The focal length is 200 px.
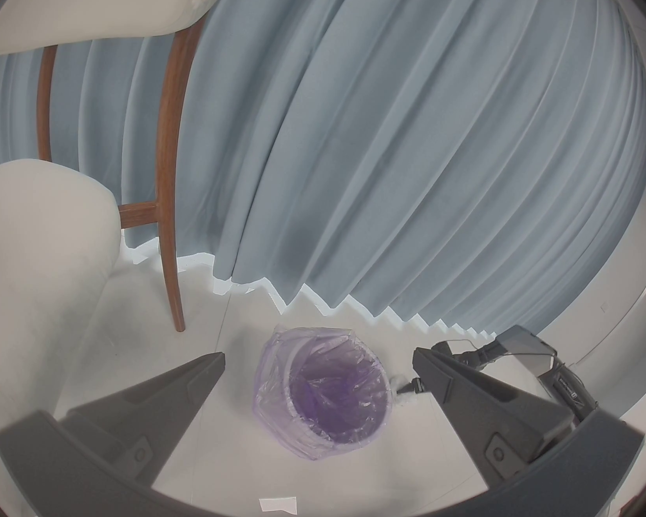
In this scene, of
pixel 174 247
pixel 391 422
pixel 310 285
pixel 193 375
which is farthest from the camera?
pixel 310 285

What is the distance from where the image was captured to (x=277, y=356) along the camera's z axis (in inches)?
13.34

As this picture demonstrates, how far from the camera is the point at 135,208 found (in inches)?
7.82

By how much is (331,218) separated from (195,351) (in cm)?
50.2

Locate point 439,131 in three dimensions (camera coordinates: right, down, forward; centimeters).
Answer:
(30.0, -32.2, 42.3)

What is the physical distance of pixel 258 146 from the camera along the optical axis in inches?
15.06

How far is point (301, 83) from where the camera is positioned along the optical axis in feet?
1.030

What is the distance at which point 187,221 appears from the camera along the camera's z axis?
1.702ft

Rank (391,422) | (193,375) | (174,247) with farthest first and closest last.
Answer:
(391,422) > (174,247) > (193,375)

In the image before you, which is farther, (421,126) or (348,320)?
(348,320)

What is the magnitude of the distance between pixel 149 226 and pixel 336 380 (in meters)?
0.703

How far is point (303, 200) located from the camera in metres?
0.559

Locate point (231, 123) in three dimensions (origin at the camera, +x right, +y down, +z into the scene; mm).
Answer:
(-216, -322, 399)

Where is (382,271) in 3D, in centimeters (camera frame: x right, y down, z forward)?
(23.0, 4.9, 77.1)

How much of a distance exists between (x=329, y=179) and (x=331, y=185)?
0.019m

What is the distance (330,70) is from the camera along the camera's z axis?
310 millimetres

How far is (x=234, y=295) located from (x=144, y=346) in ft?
1.055

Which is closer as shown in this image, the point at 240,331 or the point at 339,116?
the point at 339,116

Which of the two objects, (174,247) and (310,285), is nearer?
(174,247)

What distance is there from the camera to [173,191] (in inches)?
9.23

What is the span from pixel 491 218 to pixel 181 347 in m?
1.063

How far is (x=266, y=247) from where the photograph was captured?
0.613 metres

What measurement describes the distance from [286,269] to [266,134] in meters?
0.408
